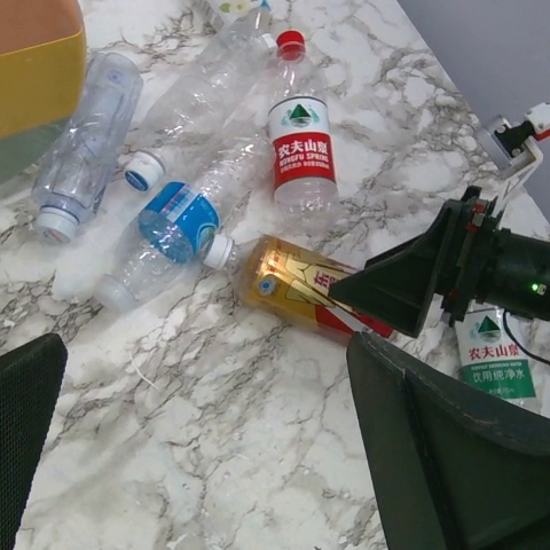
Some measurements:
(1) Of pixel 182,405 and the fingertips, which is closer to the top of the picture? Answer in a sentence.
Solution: The fingertips are nearer the top of the picture than pixel 182,405.
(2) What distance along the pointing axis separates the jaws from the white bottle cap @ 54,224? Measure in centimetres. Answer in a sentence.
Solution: Depth-wise, along the approach, the white bottle cap @ 54,224 lies in front of the fingers by 21.0 centimetres.
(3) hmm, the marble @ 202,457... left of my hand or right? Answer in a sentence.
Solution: The side of the gripper that the marble @ 202,457 is on is the left.
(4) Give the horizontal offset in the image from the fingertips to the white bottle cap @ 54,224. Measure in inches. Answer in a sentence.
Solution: The arm's lateral step to align the jaws with the white bottle cap @ 54,224 is 5.2 inches left.
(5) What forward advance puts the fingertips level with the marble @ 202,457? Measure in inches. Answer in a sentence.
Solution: The remaining forward travel before the fingers are even with the marble @ 202,457 is 3.0 inches.
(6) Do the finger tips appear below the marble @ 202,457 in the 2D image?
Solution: No.
